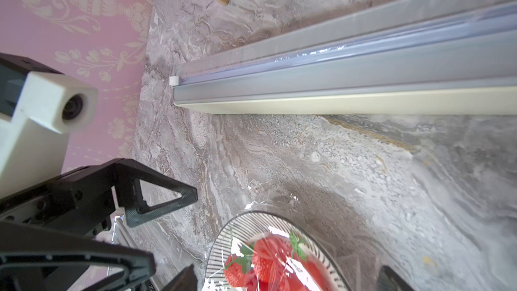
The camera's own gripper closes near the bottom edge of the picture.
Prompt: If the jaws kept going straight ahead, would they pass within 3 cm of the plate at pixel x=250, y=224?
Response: No

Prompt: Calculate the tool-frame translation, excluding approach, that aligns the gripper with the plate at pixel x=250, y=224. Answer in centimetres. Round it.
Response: left by 3, then down by 6

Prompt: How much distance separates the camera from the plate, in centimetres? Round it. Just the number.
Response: 22

